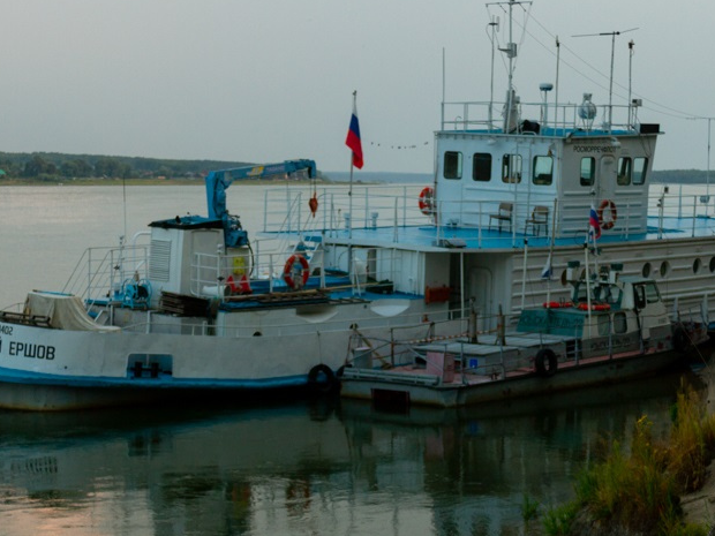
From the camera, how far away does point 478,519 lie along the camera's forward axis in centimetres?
1514

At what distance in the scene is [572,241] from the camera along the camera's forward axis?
26612mm

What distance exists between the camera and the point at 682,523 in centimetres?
1098

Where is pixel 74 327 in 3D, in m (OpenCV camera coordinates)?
(-4.81, 1.03, 21.84)

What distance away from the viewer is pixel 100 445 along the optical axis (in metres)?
20.3

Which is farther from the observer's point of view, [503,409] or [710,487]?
[503,409]

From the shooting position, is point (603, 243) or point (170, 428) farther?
point (603, 243)

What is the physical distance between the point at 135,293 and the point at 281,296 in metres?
2.79

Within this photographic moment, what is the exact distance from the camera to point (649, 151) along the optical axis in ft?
92.0

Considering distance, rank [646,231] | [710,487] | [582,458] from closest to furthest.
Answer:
[710,487] → [582,458] → [646,231]

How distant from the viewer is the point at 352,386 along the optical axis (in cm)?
2280

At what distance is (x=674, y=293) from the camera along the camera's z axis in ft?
90.9

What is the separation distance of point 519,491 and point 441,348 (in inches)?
258

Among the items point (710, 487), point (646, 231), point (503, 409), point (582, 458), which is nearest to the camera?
point (710, 487)

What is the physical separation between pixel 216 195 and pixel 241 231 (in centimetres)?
91

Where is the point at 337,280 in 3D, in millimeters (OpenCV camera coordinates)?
(-411, 266, 26220)

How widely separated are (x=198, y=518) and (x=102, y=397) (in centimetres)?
693

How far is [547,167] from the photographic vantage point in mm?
27010

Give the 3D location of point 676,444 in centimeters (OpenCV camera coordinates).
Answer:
(351, 195, 1357)

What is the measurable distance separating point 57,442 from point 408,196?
11.0 meters

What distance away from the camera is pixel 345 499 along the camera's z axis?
1660 cm

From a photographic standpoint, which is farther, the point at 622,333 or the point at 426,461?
the point at 622,333

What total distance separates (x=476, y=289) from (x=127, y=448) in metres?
8.61
